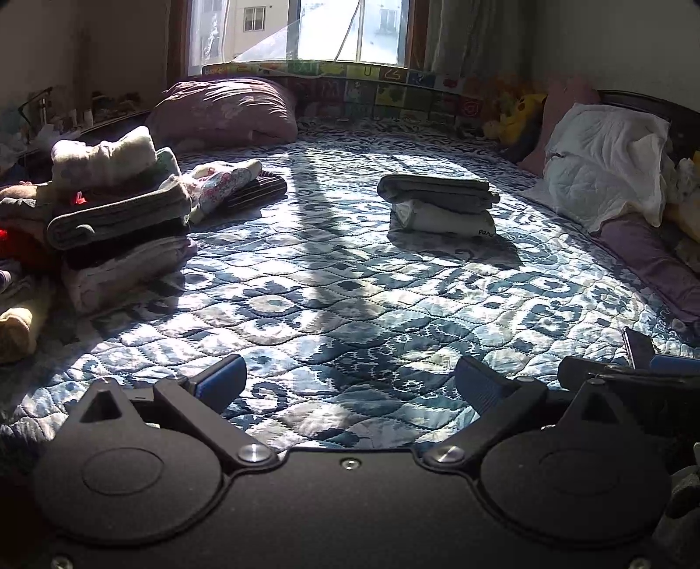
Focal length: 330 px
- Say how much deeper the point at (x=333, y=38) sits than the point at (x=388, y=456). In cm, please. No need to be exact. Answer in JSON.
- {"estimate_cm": 144}
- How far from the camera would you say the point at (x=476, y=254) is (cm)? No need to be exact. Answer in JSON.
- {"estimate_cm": 60}
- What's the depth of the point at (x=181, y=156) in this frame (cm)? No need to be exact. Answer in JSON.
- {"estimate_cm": 115}
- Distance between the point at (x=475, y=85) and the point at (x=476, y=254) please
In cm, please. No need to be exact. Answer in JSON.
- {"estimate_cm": 166}
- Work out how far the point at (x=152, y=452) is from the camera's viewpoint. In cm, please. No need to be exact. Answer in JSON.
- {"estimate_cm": 5}
